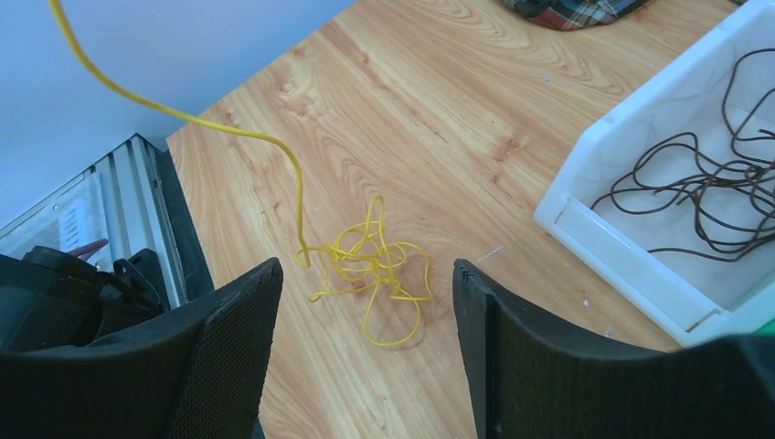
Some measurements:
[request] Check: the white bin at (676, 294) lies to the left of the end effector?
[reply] no
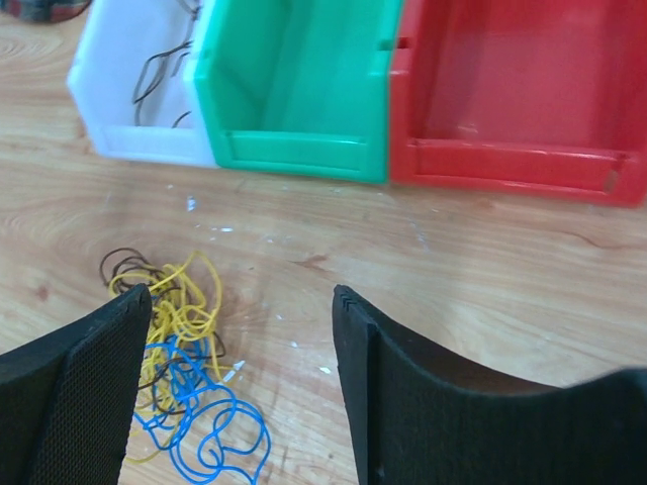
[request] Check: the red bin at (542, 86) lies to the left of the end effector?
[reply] no
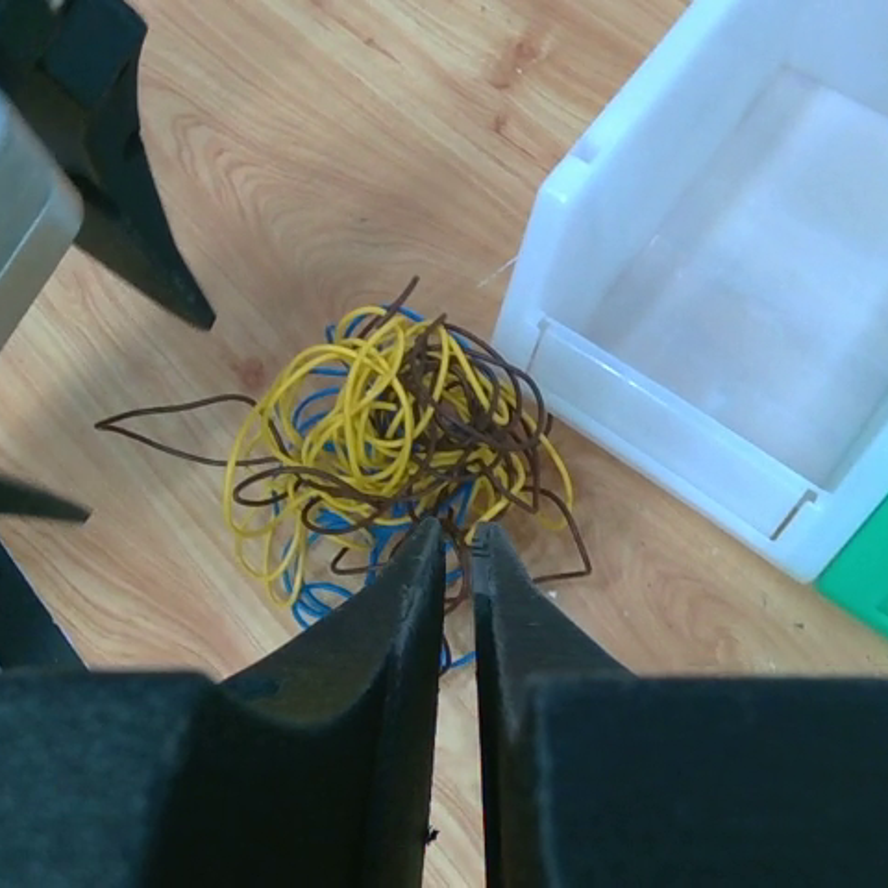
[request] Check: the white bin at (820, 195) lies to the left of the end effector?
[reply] no
